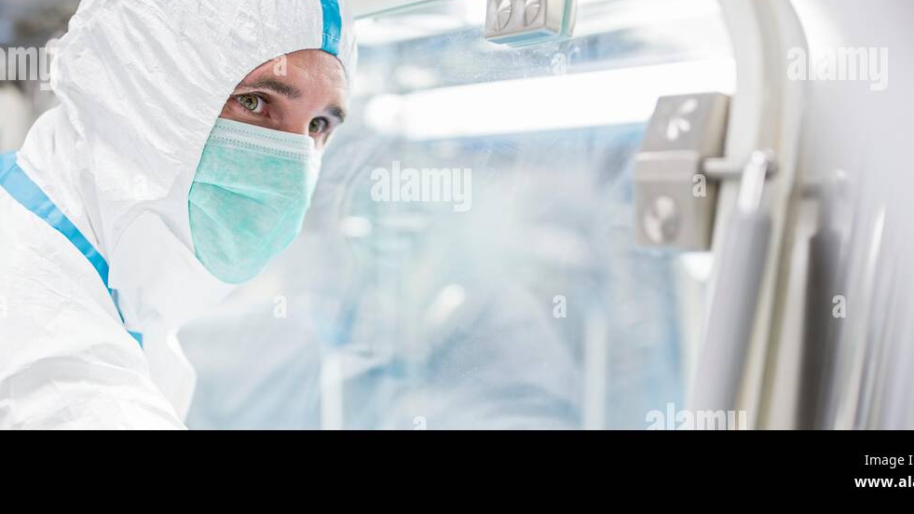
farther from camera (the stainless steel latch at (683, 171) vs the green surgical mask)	The green surgical mask.
